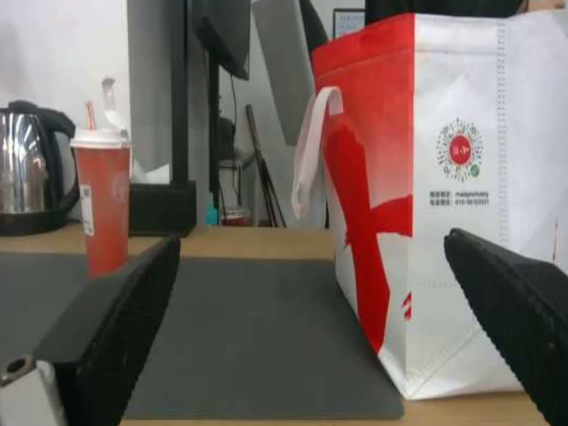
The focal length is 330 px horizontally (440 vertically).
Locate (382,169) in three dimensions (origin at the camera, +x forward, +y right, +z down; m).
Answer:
(0.341, 0.101, -0.034)

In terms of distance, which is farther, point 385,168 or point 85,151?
point 85,151

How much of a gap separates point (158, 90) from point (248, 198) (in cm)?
227.6

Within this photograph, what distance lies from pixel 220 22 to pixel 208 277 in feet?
2.238

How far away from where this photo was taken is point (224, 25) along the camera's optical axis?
107.8cm

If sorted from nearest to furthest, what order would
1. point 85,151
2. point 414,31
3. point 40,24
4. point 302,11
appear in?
point 414,31 → point 85,151 → point 40,24 → point 302,11

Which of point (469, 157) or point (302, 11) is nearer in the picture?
point (469, 157)

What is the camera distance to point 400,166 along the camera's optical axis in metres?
0.328

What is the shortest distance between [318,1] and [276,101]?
52.42 inches

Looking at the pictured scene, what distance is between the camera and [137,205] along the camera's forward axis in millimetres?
805

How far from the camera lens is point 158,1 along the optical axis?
3.325ft

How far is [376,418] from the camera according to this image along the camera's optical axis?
12.43 inches

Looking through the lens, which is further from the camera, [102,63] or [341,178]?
[102,63]

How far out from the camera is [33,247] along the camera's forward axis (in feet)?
2.352

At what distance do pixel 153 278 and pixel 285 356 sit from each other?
1.035 feet

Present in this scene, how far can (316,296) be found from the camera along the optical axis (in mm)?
549

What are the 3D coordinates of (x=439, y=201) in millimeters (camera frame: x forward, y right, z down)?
(320, 151, -8)

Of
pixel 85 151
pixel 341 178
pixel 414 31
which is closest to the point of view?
pixel 414 31

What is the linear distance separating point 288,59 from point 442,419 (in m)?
1.757

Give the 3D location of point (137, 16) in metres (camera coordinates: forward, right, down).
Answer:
(0.908, -0.402, -0.406)

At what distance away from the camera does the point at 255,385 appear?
0.350 metres

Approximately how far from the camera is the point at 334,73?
1.216 ft

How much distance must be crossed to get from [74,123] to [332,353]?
852mm
